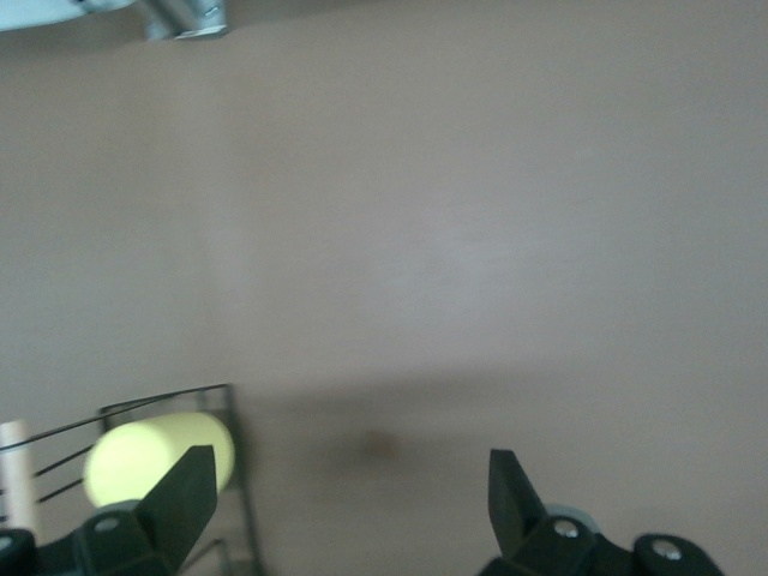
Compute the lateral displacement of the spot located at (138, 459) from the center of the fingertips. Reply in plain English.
0.152 m to the left, roughly.

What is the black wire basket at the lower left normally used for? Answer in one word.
Storage

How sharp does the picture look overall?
Soft and slightly blurry

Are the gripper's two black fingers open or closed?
Open

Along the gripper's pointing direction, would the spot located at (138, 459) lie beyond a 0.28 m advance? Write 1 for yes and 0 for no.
0

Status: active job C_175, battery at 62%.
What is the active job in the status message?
C_175

